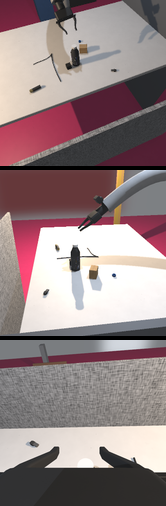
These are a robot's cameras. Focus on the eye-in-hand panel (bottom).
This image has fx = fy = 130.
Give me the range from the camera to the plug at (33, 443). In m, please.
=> 0.467 metres.
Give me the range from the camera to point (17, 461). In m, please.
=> 0.432 metres.
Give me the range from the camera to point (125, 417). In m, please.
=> 0.828 metres.
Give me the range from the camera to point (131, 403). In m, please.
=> 0.751 metres.
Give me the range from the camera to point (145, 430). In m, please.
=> 0.490 metres.
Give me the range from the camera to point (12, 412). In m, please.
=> 0.835 metres.
